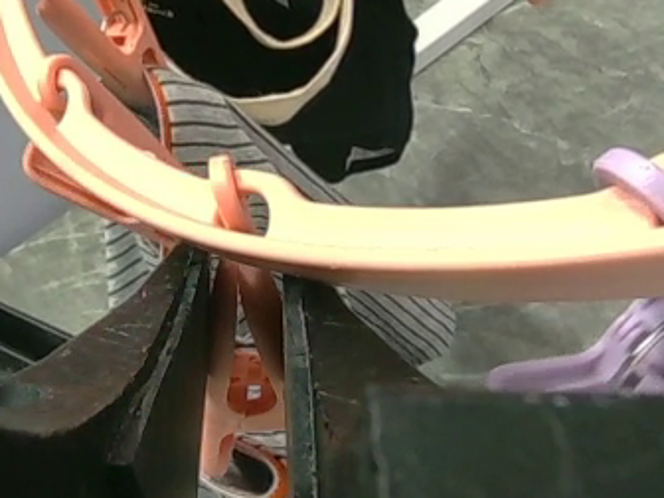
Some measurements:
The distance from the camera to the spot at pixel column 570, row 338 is 462mm.
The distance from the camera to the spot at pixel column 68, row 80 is 156mm.
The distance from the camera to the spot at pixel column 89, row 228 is 638mm.
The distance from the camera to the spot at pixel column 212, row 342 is 127mm.
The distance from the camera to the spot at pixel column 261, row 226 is 117mm.
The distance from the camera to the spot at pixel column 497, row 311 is 486mm.
